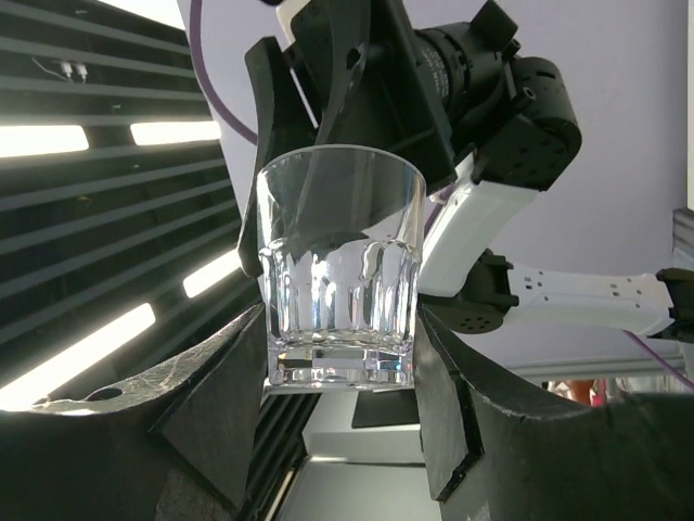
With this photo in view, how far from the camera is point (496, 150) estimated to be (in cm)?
28.3

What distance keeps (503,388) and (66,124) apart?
2394 mm

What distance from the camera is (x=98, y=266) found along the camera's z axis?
2182mm

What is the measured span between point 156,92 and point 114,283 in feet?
3.75

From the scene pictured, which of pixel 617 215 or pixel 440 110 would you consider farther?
pixel 617 215

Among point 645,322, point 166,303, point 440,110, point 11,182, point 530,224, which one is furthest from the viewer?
point 166,303

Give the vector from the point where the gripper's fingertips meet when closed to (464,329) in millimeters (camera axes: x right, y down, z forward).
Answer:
(131, 63, 342)

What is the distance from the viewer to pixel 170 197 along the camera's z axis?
8.945 ft

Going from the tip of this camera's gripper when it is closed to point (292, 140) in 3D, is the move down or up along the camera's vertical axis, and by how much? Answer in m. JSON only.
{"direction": "up", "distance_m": 0.078}

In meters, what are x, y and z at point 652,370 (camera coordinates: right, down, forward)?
(0.599, 0.226, 0.848)

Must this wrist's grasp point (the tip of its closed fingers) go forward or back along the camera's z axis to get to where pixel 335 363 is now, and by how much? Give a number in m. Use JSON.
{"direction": "back", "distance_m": 0.028}

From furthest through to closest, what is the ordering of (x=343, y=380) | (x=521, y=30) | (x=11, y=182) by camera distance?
(x=11, y=182)
(x=521, y=30)
(x=343, y=380)

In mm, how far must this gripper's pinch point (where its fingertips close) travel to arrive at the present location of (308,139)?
111

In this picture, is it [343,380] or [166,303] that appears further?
[166,303]

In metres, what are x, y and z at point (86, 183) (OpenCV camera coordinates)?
(-1.338, -0.370, 2.095)

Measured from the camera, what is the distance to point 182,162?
284.8 cm

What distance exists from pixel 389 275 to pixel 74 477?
10.2 centimetres

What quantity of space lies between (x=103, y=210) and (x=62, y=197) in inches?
9.83

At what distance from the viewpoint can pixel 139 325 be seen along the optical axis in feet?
7.71

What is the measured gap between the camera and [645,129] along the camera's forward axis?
73.3 centimetres

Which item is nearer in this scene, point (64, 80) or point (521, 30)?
point (521, 30)

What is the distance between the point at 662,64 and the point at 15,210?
2272 millimetres

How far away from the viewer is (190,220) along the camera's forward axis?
288.6 centimetres

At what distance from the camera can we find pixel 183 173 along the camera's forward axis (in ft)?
9.35

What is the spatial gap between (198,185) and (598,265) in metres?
2.74

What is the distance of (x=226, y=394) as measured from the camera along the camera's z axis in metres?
0.07

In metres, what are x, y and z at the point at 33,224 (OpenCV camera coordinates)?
(-1.445, -0.153, 1.885)
